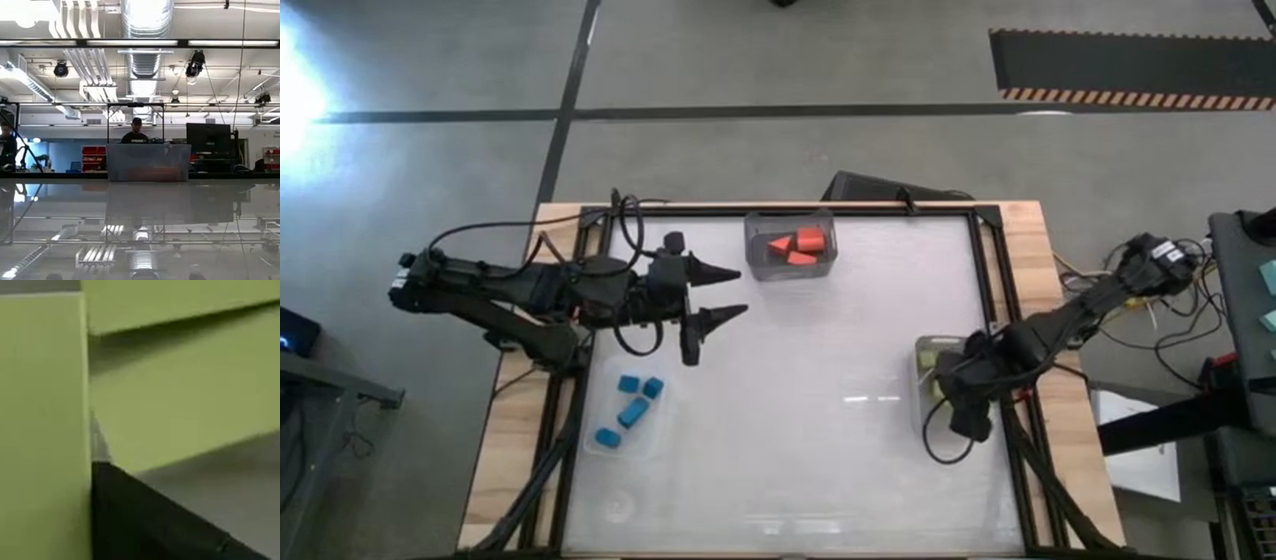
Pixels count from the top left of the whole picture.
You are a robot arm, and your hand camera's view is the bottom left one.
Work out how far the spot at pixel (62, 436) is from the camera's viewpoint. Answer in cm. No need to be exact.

Maybe 9 cm.

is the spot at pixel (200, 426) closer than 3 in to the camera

no

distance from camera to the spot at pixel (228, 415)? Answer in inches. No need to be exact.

I'd estimate 6 in.

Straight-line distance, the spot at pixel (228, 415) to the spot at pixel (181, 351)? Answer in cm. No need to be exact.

The distance is about 2 cm.

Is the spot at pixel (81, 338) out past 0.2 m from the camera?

no

